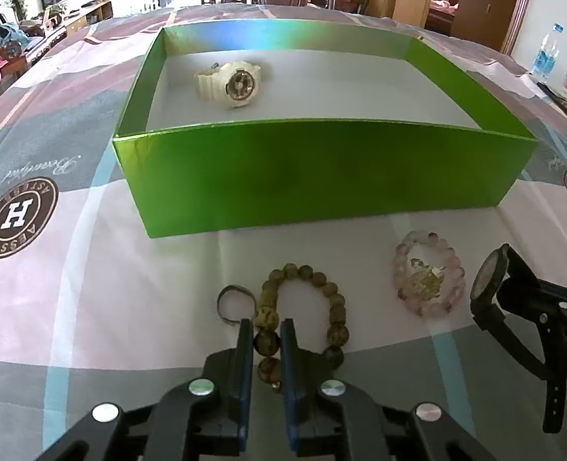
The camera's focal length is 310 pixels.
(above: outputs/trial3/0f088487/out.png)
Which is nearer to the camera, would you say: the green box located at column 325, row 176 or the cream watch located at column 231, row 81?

It's the green box.

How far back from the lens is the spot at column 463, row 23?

Close to 228.3 centimeters.

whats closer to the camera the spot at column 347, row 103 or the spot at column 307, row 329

the spot at column 307, row 329

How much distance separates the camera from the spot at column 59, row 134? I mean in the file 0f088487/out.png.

Somewhere near 24.1 centimeters.

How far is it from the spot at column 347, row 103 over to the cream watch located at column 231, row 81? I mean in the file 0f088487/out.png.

Best guess: 11.8 centimeters.

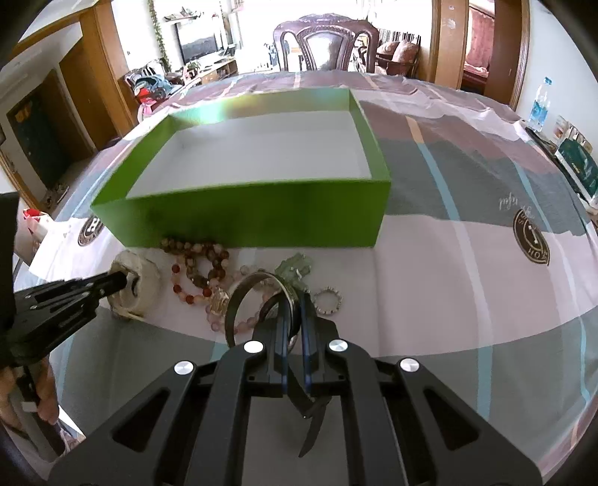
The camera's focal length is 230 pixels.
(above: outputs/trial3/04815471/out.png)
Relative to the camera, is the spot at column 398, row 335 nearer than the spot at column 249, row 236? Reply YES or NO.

YES.

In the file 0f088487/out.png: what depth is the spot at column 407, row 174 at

17.3 centimeters from the camera.

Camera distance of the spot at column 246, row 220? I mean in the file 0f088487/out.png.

Maybe 17.8 centimeters.

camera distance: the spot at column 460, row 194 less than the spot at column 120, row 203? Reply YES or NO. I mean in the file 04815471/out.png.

NO.

